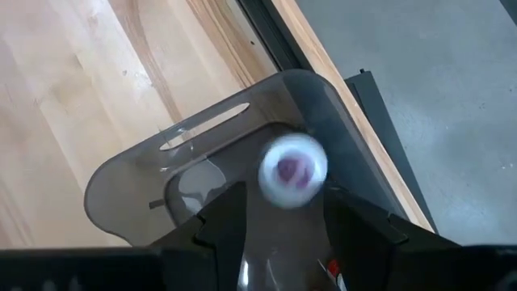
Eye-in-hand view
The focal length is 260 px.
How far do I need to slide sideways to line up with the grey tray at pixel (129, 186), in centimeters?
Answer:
That's 9.3cm left.
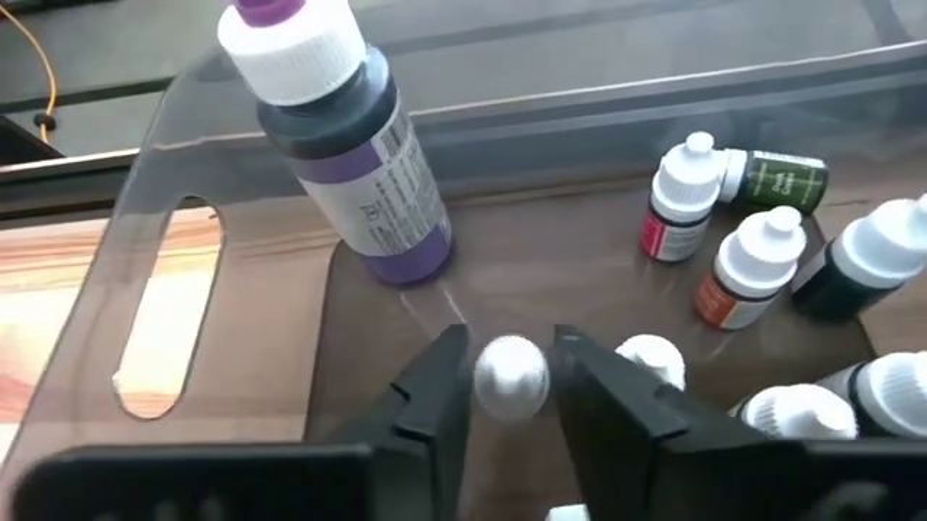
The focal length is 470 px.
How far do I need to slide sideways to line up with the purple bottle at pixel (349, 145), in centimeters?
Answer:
That's 4.1cm left.
